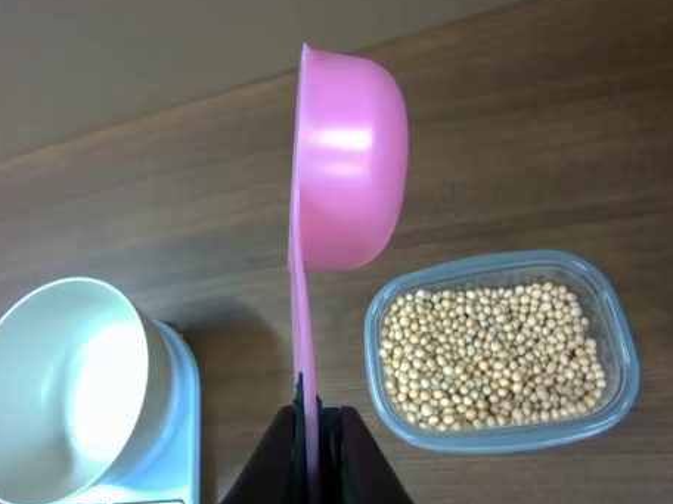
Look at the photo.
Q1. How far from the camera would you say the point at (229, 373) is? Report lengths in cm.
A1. Approx. 42.3 cm

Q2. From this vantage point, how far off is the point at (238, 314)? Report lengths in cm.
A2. Approx. 44.2 cm

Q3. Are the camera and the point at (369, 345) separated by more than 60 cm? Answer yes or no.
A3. No

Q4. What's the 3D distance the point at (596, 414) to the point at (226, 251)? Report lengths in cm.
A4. Approx. 33.7 cm

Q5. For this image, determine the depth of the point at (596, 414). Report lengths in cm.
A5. Approx. 28.1 cm

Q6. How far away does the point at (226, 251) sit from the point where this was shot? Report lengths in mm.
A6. Approx. 472 mm

